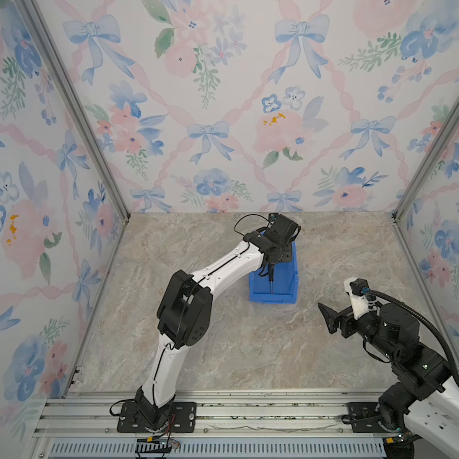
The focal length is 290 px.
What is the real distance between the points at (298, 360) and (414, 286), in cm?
50.6
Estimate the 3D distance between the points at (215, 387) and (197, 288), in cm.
40.7
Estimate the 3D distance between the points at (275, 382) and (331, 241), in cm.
57.6
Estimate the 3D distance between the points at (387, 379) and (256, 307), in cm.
43.3
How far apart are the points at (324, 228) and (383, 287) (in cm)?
32.5
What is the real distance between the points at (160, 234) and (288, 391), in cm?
74.3
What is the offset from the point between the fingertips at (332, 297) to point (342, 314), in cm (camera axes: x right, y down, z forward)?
-0.8, 2.4, -9.8
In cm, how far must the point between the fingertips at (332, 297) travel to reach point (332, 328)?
10.4
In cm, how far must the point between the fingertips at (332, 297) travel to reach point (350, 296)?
11.3
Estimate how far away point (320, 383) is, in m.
0.814
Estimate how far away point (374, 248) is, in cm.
111.5
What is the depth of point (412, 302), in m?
0.972
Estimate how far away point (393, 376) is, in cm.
82.5
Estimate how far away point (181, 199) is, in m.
1.204
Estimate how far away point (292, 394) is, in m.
0.821
